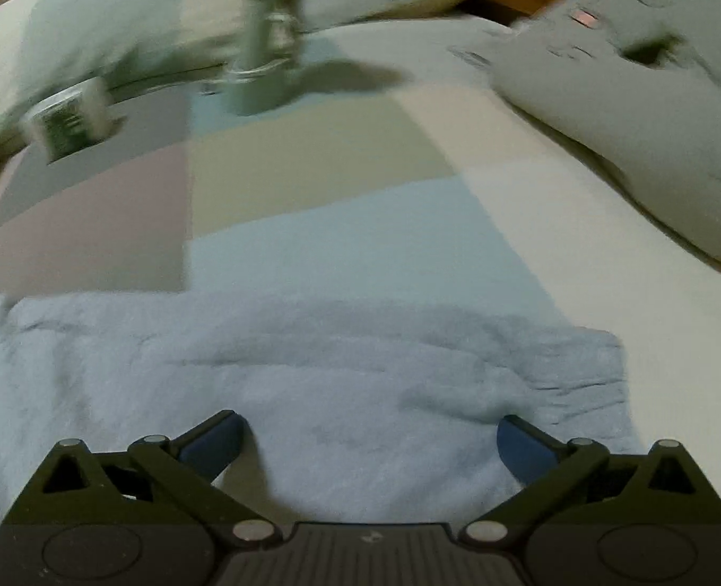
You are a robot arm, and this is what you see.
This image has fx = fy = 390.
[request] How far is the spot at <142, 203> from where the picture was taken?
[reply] About 224 mm.
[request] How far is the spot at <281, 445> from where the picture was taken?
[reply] About 129 mm.
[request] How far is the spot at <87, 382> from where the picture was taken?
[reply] About 146 mm.
